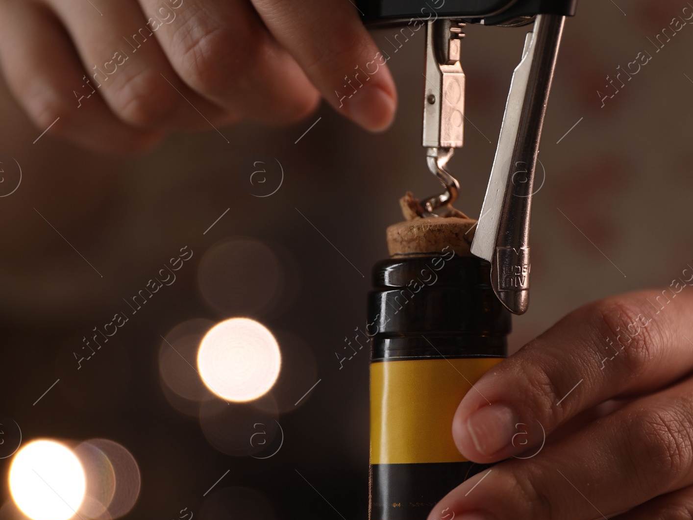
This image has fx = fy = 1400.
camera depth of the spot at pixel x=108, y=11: 37.7 centimeters
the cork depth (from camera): 29.4 centimeters
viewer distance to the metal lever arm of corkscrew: 28.2 centimeters
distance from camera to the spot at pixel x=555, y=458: 32.0 centimeters
